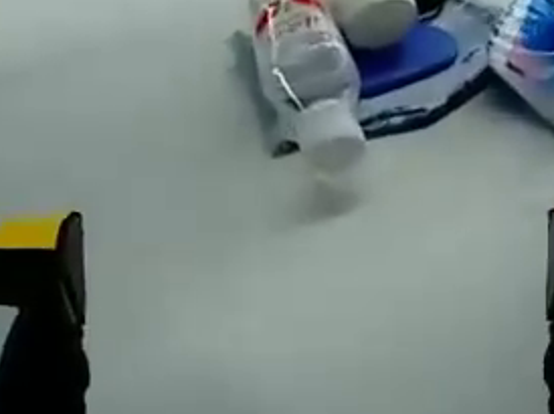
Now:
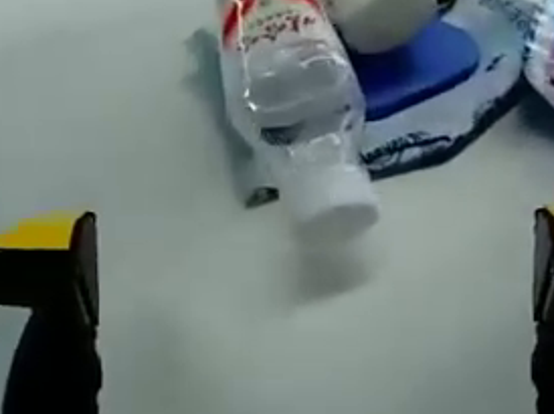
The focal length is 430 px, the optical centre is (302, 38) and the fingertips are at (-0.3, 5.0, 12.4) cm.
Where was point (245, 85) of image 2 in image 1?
[275, 67]
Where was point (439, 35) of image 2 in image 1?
[425, 35]
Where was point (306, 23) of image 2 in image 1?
[315, 20]
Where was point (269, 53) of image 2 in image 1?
[290, 46]
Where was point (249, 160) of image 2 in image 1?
[276, 121]
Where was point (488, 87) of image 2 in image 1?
[461, 74]
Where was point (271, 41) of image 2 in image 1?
[292, 34]
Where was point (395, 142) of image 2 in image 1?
[384, 112]
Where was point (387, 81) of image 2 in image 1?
[380, 69]
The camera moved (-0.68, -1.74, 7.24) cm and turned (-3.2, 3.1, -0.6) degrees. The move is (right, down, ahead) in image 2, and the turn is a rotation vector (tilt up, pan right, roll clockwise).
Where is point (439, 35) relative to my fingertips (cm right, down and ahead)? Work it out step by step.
Same point in image 1: (425, 35)
Lens distortion: small
Without the rotation = (425, 35) rotated by (3.2, -3.1, 0.6) degrees = (401, 12)
Disparity in x = 401 − 439 = -38 px
Pixels from centre = 401 − 302 = 99 px
Depth = (focal length × move right − pixels from centre × move ahead) ÷ disparity = (430 × (-0.68) − 99 × 7.24) ÷ (-38) = (-292.4 − 716.76) ÷ (-38) = -1009.16 ÷ (-38) = 26.6 cm
Right of the camera ≈ 8.8 cm
Down from the camera ≈ -0.2 cm
From the fingertips = (right, down, depth) − fingertips = (8.8, -0.2, 26.6) − (-0.3, 5.0, 12.4) = (9.1, -5.2, 14.2) cm
Would the fingertips close on that exact spot? no
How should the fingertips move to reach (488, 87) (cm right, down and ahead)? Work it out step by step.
Same point in image 1: (461, 74)
Lens distortion: noticeable, but triangulation still works here
Without the rotation = (461, 74) rotated by (3.2, -3.1, 0.6) degrees = (434, 51)
Disparity in x = 434 − 488 = -54 px
Pixels from centre = 434 − 302 = 132 px
Depth = (focal length × move right − pixels from centre × move ahead) ÷ disparity = (430 × (-0.68) − 132 × 7.24) ÷ (-54) = (-292.4 − 955.68) ÷ (-54) = -1248.08 ÷ (-54) = 23.1 cm
Right of the camera ≈ 10.8 cm
Down from the camera ≈ 2.8 cm
From the fingertips = (right, down, depth) − fingertips = (10.8, 2.8, 23.1) − (-0.3, 5.0, 12.4) = (11.1, -2.2, 10.7) cm
Would the fingertips close on that exact spot? no
